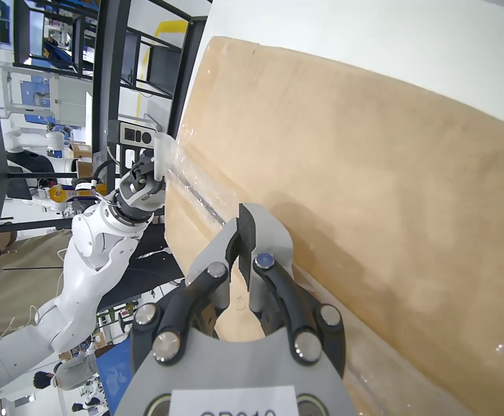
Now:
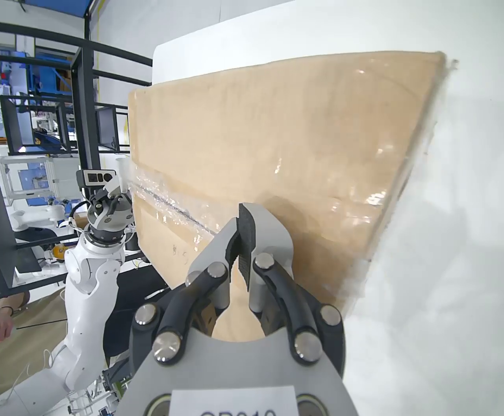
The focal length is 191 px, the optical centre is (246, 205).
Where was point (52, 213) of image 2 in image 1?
[50, 140]
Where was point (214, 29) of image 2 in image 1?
out of view
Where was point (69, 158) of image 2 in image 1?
[76, 79]
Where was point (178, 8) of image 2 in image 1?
out of view
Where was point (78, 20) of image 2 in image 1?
out of view
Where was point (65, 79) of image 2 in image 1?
out of view
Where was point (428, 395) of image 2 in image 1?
out of view
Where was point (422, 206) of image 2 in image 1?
out of view
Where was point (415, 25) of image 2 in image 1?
out of view
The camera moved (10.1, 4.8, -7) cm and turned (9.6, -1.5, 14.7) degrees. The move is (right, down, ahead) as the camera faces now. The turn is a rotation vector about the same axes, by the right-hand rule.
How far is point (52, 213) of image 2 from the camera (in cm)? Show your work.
Same point in image 1: (50, 140)
Lens distortion: too large to triangulate
Depth by eye: about 121.3 cm
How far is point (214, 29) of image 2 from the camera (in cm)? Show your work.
Same point in image 1: out of view, so can't triangulate
Depth by eye: about 33.8 cm
